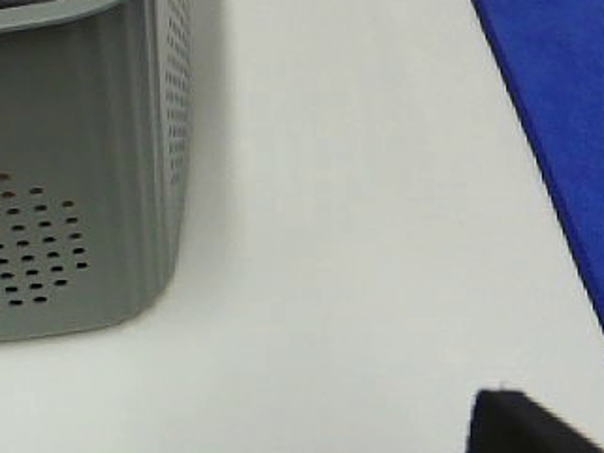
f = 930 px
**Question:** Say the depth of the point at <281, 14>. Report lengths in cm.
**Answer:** 57.7 centimeters

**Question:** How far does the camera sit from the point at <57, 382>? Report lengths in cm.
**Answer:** 40.4 centimeters

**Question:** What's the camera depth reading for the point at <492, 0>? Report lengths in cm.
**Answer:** 59.2 centimeters

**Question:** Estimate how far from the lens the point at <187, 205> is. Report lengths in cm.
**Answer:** 47.4 centimeters

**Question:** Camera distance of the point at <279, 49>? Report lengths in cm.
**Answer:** 55.6 centimeters

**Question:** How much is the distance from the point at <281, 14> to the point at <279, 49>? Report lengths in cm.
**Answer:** 3.4 centimeters

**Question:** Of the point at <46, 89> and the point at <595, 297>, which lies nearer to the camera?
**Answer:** the point at <46, 89>

